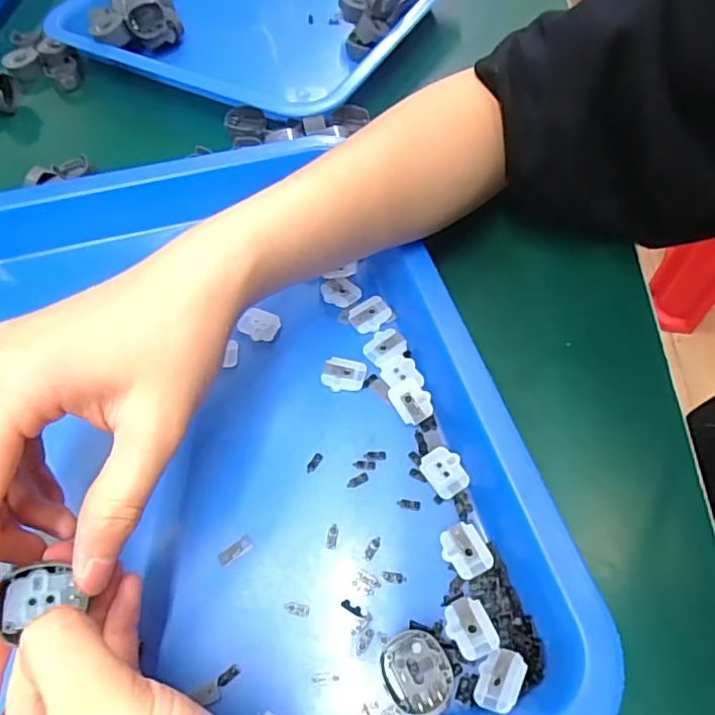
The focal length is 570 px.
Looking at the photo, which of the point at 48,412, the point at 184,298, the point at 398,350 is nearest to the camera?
the point at 48,412

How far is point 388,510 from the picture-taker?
25.2cm

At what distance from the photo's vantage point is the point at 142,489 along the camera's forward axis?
0.19m

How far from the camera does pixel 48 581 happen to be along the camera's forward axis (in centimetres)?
19.1

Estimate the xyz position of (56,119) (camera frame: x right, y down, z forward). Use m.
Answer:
(-0.239, -0.189, 0.449)

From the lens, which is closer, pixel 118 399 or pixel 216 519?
pixel 118 399

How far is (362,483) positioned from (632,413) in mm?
134

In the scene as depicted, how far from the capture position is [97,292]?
202 mm

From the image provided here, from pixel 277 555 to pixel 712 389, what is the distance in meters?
1.08

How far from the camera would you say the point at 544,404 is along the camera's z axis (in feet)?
0.93

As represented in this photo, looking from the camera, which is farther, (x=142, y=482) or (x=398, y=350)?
(x=398, y=350)

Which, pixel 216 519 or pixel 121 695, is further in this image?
pixel 216 519

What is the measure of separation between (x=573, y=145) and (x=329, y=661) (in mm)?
244

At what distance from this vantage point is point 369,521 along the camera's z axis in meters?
0.25

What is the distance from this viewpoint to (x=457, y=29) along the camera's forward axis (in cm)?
45.6

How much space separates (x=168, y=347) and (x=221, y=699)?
0.14 metres

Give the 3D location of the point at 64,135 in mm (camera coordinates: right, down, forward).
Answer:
(-229, -173, 441)

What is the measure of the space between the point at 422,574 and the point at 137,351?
0.479ft

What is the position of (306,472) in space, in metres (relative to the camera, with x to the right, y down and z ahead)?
(-0.024, 0.053, 0.263)

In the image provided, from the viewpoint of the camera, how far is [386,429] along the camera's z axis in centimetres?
27.2

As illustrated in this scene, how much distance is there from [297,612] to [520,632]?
0.293ft

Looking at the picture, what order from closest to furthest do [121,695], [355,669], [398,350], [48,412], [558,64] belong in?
[121,695]
[48,412]
[355,669]
[558,64]
[398,350]

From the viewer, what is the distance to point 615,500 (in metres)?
0.26
